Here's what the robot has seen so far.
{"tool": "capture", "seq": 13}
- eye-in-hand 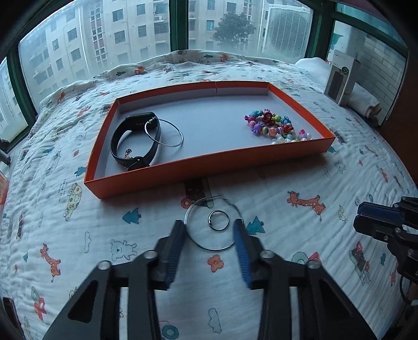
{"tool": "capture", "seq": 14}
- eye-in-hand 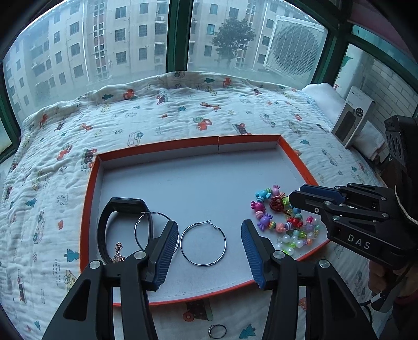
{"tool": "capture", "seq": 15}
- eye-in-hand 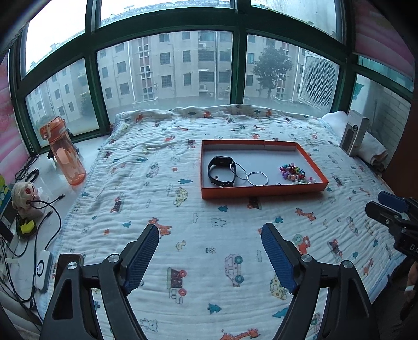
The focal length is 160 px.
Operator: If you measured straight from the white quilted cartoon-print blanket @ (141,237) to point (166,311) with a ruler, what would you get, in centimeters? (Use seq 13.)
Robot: Around 6.5 cm, point to point.
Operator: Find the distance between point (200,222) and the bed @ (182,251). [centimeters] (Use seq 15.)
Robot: Looks like 6.3 cm.
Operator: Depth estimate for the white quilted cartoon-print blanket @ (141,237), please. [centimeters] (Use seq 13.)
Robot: Roughly 12.2 cm from the viewpoint.
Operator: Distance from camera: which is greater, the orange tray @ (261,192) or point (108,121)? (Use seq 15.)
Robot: Point (108,121) is the more distant one.
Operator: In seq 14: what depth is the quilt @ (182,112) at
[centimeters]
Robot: That's 31.0 cm.
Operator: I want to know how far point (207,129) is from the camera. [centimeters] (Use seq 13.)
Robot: It's roughly 20.5 cm from the lens.
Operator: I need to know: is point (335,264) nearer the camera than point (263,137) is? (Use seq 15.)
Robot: Yes.
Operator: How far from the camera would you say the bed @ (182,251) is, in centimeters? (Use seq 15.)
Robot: 23.9 cm or so.
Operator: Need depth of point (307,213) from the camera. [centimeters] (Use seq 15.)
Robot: It's about 28.6 cm away.
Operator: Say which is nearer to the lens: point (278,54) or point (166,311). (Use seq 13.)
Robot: Going with point (166,311).
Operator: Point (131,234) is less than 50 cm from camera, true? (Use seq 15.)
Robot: Yes.
